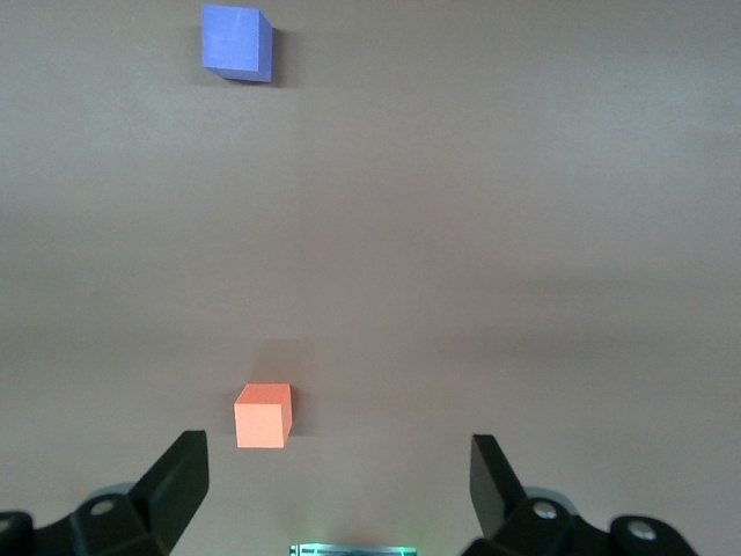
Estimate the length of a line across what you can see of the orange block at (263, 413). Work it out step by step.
Physical span ≈ 8.6 cm
Endpoints: (263, 382), (263, 448)
Apparent span = 448 − 382 = 66 px
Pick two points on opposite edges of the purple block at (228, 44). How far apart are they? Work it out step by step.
Physical span ≈ 7.9 cm
Endpoints: (202, 44), (273, 44)
Apparent span = 273 − 202 = 71 px
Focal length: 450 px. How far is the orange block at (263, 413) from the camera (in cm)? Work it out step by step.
Depth = focal length × physical span ÷ apparent span = 450 × 8.6 ÷ 66 = 58.6 cm
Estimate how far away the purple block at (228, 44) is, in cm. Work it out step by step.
Depth = focal length × physical span ÷ apparent span = 450 × 7.9 ÷ 71 = 50.1 cm
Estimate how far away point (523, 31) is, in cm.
51.7
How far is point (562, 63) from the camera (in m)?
0.524
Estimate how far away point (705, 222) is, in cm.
56.7
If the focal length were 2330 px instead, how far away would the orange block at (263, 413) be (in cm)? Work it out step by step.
Depth = focal length × physical span ÷ apparent span = 2330 × 8.6 ÷ 66 = 303.6 cm
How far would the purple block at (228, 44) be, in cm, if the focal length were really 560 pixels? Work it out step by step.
Depth = focal length × physical span ÷ apparent span = 560 × 7.9 ÷ 71 = 62.3 cm
